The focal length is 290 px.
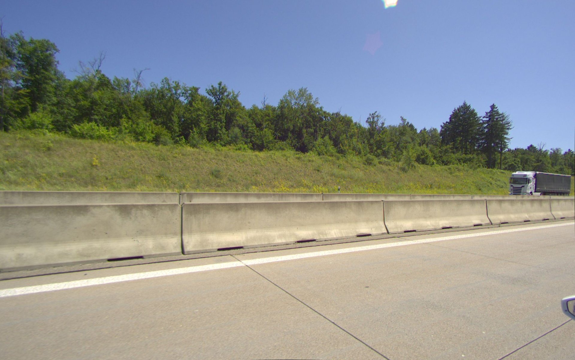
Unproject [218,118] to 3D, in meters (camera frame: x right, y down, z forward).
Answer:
(-15.47, -13.27, 64.09)

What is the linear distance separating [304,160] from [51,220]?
3853cm

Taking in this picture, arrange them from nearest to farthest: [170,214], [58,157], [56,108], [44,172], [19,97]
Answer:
[170,214] → [44,172] → [58,157] → [19,97] → [56,108]

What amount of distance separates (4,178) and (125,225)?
1022 inches

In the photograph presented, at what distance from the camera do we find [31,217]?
4.91 metres

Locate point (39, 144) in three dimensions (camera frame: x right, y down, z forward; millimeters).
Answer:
(-23336, -3383, 27508)

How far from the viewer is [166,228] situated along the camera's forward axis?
19.4ft

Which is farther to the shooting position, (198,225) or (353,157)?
(353,157)

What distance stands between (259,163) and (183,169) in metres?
10.1

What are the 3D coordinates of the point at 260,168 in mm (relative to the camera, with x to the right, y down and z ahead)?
(-3660, -1719, 37381)

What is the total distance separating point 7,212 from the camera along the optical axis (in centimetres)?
478

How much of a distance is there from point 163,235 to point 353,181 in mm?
38571

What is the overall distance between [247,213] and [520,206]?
13.7m

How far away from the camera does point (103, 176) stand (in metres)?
26.8

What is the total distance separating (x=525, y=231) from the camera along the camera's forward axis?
9474 millimetres

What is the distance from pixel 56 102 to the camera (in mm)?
57972

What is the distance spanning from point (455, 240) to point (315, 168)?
113ft

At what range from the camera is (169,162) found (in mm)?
31806

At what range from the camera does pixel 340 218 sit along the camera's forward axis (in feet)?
27.3

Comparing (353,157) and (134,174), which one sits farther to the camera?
(353,157)

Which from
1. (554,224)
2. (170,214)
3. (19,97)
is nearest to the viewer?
(170,214)

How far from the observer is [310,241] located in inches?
286

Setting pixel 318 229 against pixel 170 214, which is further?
pixel 318 229
